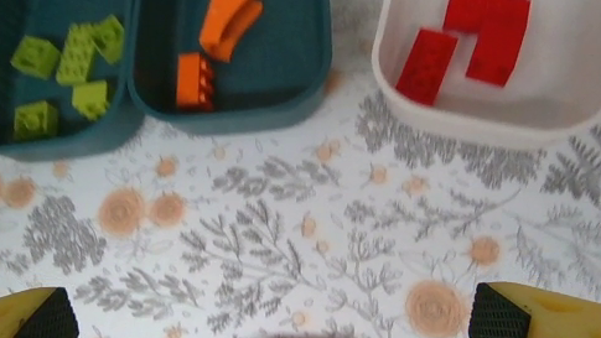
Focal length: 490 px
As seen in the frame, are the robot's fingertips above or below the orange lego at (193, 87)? Below.
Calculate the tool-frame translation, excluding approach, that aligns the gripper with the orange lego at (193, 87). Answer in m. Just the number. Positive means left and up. [0.061, -0.073]
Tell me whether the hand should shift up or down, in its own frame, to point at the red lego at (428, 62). down
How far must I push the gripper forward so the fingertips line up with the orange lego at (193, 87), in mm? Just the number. 314
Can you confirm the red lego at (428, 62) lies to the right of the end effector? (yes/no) Yes.
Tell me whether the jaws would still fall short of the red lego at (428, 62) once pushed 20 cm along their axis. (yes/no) Yes.
